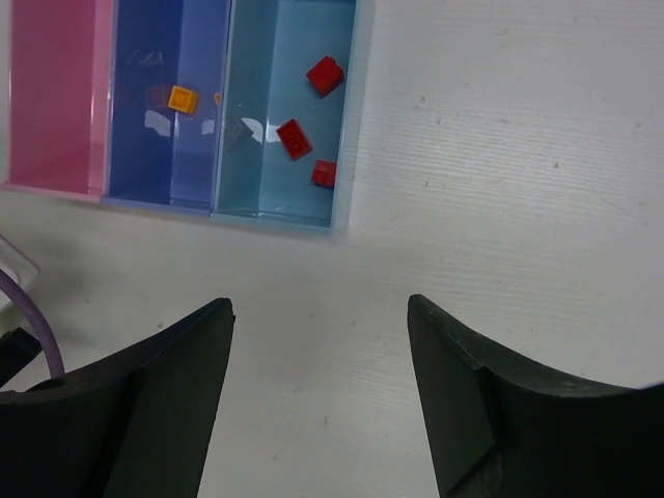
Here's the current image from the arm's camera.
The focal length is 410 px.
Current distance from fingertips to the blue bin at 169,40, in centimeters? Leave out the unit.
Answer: 25.3
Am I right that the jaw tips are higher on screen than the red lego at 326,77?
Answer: no
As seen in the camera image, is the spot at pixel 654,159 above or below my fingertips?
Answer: above
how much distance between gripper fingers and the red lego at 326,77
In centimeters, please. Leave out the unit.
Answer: 18.8
